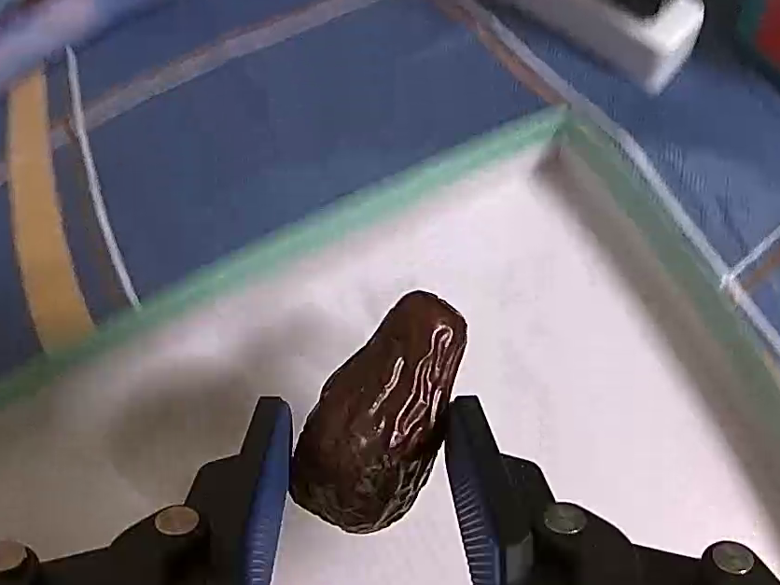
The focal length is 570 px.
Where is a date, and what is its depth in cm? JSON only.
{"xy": [380, 426], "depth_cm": 11.5}
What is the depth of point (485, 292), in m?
0.196
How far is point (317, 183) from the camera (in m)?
0.223
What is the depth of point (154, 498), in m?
0.177
